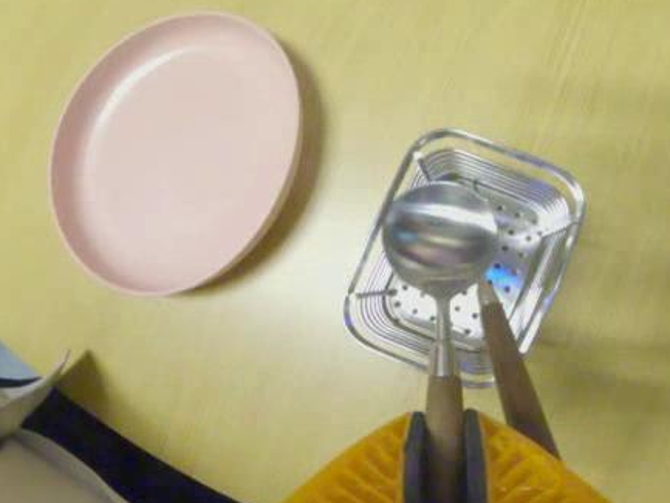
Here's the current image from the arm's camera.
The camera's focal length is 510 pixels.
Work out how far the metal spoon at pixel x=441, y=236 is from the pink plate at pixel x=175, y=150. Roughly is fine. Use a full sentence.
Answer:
The straight-line distance between the metal spoon at pixel x=441, y=236 and the pink plate at pixel x=175, y=150 is 233 mm.
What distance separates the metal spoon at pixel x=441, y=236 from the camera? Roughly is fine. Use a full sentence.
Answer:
Measured from the camera, the metal spoon at pixel x=441, y=236 is 188 mm away.
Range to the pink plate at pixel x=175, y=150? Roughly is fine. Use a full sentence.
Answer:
The pink plate at pixel x=175, y=150 is at a depth of 344 mm.
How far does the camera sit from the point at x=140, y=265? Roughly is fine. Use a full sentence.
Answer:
The point at x=140, y=265 sits 340 mm from the camera.
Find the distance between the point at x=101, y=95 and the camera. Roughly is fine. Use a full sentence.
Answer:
The point at x=101, y=95 has a depth from the camera of 349 mm.
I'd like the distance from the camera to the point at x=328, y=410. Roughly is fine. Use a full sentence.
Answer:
The range from the camera to the point at x=328, y=410 is 313 mm.
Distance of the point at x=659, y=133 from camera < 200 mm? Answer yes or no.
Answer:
no
